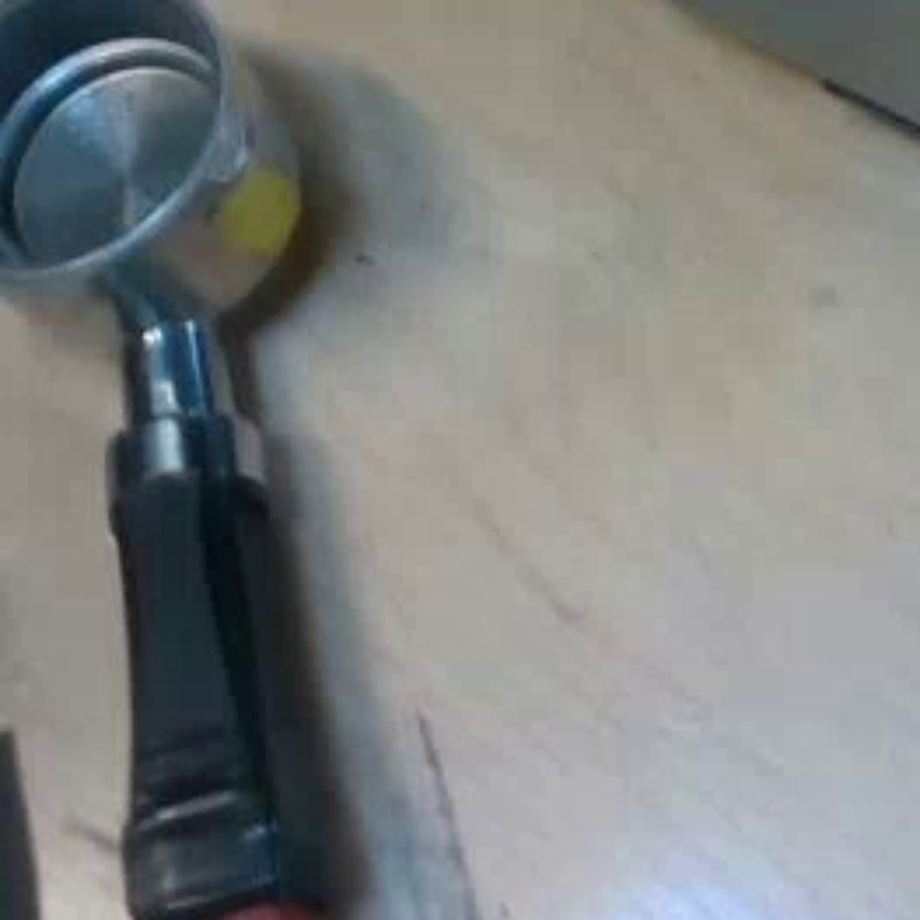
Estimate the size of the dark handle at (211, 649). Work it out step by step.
Physical span ≈ 7.0 cm
Edges: (202, 478), (226, 911)
Apparent span = √((226 − 202)² + (911 − 478)²) = 434 px
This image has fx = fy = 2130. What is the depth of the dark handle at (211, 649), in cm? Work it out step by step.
Depth = focal length × physical span ÷ apparent span = 2130 × 7.0 ÷ 434 = 34.4 cm
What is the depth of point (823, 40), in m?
0.357
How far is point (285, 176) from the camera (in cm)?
36.8
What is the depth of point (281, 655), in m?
0.355
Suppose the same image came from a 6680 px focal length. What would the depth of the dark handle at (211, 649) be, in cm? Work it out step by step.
Depth = focal length × physical span ÷ apparent span = 6680 × 7.0 ÷ 434 = 107.7 cm
